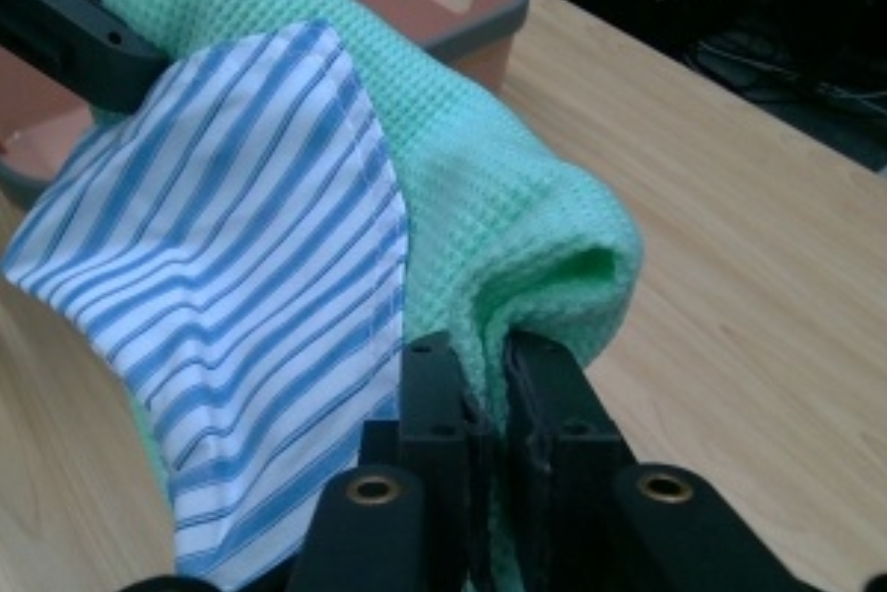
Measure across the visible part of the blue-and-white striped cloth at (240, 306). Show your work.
Real span ≈ 6.8 cm
Edge pixels: (123, 375), (404, 210)
Span in the image = sqrt((404 - 123)^2 + (375 - 210)^2) = 326 px
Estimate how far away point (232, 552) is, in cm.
12.0
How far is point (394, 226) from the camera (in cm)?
12.5
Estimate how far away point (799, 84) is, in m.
1.581
